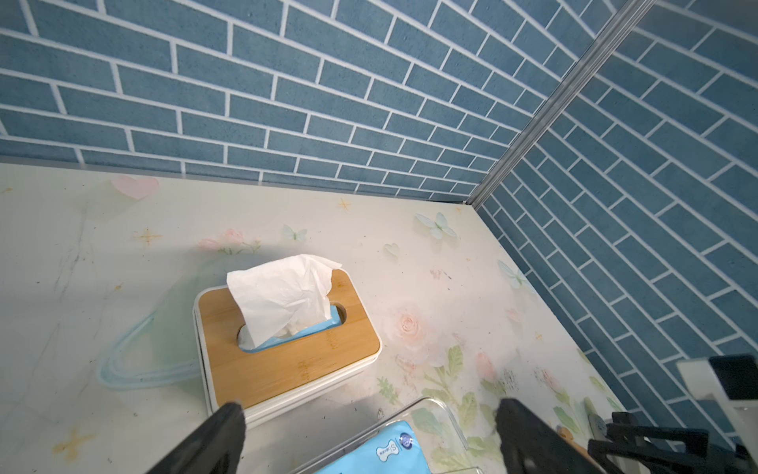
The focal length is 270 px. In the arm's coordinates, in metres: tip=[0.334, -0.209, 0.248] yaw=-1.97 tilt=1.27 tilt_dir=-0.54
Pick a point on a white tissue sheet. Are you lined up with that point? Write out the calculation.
White tissue sheet: at (280, 292)
Going straight down, the gripper lands: below the picture
Error right in the picture ≈ -0.036 m
Error up in the picture ≈ 0.103 m
Picture right, in the arm's axes = (cos(yaw), sin(yaw)) = (cos(-1.97), sin(-1.97)) = (-0.389, -0.921)
Picture up, in the arm's axes = (-sin(yaw), cos(yaw)) = (0.921, -0.389)
Move = error right · picture right + error up · picture up = -0.036 · (-0.389, -0.921) + 0.103 · (0.921, -0.389) = (0.109, -0.007) m
Goal = tip + move = (0.334, -0.209) + (0.109, -0.007) = (0.443, -0.216) m
Distance to move = √(0.109² + (-0.007)²) = 0.109 m
Lined up (within 0.02 m)? 0.109 ≥ 0.02, so no
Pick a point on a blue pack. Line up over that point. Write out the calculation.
Blue pack: at (391, 453)
Going straight down, the gripper lands: below the picture
Error right in the picture ≈ 0.101 m
Error up in the picture ≈ 0.019 m
Picture right, in the arm's axes = (cos(yaw), sin(yaw)) = (cos(-1.97), sin(-1.97)) = (-0.389, -0.921)
Picture up, in the arm's axes = (-sin(yaw), cos(yaw)) = (0.921, -0.389)
Move = error right · picture right + error up · picture up = 0.101 · (-0.389, -0.921) + 0.019 · (0.921, -0.389) = (-0.022, -0.100) m
Goal = tip + move = (0.334, -0.209) + (-0.022, -0.100) = (0.312, -0.309) m
Distance to move = √((-0.022)² + (-0.100)²) = 0.102 m
Lined up to begin with (within 0.02 m)? 0.102 ≥ 0.02, so no
